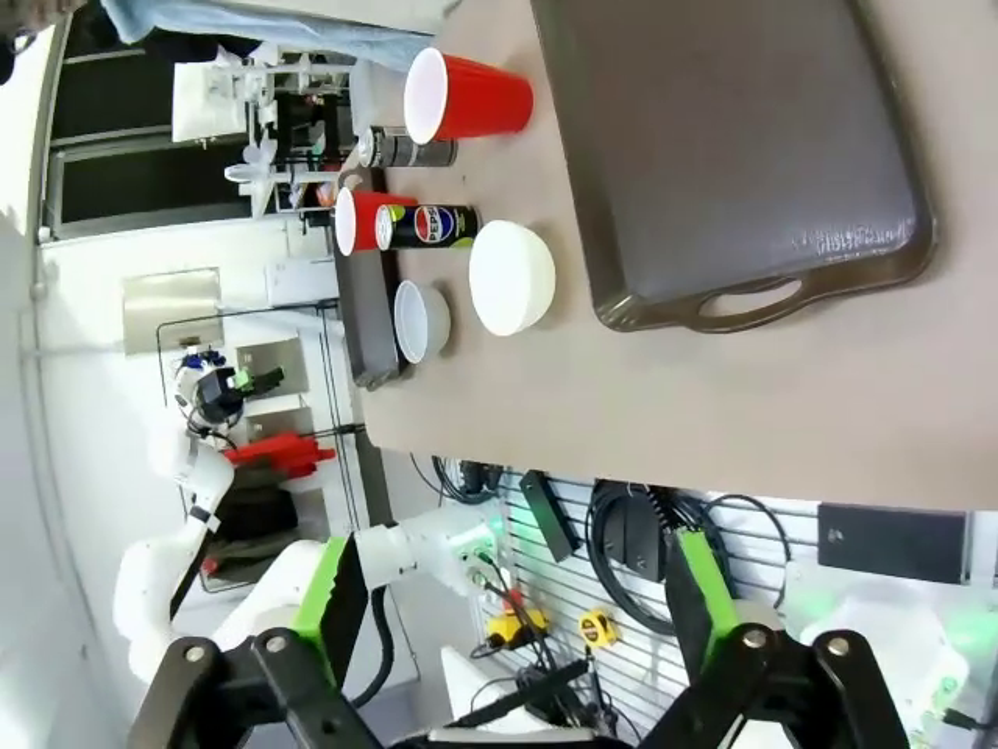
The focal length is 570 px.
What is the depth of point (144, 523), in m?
3.197
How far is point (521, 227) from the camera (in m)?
0.576
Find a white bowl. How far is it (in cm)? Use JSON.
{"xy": [421, 308], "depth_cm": 72.0}
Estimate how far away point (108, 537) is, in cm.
305.0
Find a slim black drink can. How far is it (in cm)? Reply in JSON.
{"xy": [407, 227], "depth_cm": 60.0}
